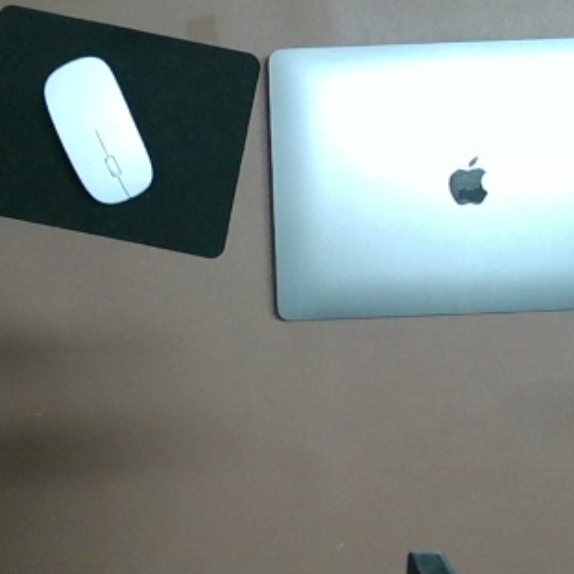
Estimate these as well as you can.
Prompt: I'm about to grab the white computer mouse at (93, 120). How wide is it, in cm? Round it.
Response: 6 cm.

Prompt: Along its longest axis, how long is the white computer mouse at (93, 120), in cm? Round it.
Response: 11 cm.

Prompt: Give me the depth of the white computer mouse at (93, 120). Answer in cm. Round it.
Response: 54 cm.

